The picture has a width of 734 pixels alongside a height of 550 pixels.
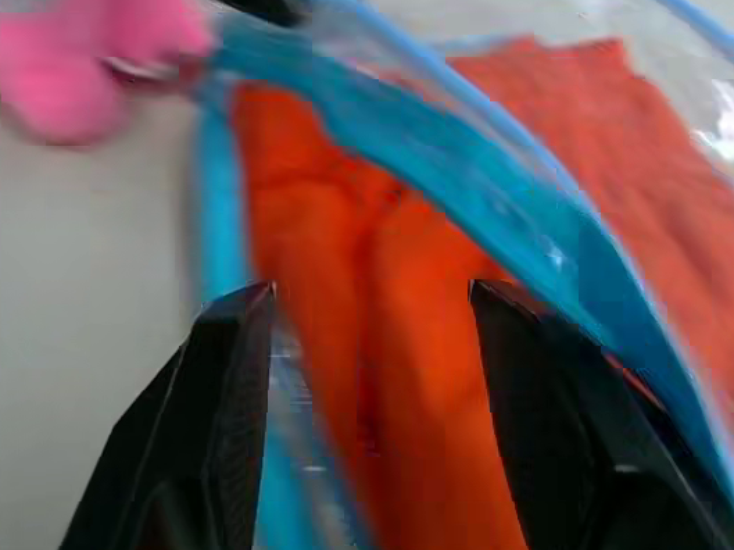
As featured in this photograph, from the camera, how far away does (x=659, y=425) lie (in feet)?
0.21

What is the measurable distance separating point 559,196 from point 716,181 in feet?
0.50

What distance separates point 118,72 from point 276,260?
96 millimetres

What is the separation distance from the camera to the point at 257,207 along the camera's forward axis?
0.497ft

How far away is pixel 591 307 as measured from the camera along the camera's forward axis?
0.289 feet

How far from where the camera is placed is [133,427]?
6.4 centimetres

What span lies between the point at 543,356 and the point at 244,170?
11.0cm

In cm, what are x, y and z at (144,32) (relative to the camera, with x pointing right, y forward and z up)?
(-7.3, 17.4, 8.0)

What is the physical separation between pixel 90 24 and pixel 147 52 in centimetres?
1.9

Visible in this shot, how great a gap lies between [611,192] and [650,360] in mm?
133

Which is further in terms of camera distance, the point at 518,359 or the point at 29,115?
the point at 29,115

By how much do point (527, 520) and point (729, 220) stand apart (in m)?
0.17

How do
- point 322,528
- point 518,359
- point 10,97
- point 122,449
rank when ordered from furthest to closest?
point 10,97, point 322,528, point 518,359, point 122,449

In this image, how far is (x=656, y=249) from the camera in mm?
189

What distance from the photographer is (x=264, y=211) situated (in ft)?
0.49

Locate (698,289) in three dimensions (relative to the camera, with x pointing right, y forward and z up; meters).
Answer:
(0.108, 0.182, -0.005)

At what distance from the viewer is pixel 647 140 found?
0.22 metres

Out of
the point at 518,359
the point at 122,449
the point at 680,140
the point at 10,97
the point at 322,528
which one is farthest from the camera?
the point at 680,140

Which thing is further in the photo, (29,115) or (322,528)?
(29,115)

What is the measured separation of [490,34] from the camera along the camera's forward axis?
0.799 ft

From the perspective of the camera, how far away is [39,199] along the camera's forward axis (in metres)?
0.17

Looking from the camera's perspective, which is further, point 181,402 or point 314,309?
point 314,309

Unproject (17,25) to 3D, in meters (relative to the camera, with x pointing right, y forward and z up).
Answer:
(-0.104, 0.156, 0.074)
